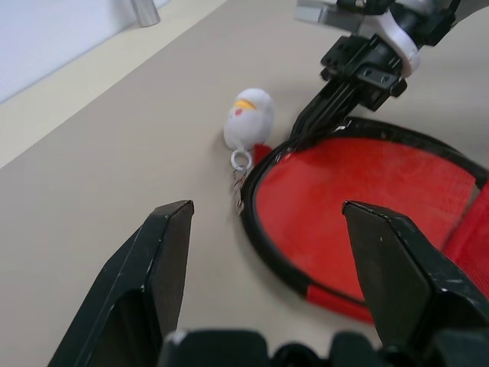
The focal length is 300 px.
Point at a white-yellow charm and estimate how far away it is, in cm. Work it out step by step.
Pixel: (248, 118)
Edges: (248, 89), (248, 149)
Span in pixels = 149 - 89 = 60 px
True span ≈ 6.1 cm
Distance = focal length * true span / span in pixels = 300 * 6.1 / 60 = 30.5 cm
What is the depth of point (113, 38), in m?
0.709
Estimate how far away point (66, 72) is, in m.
0.613
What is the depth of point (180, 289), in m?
0.080
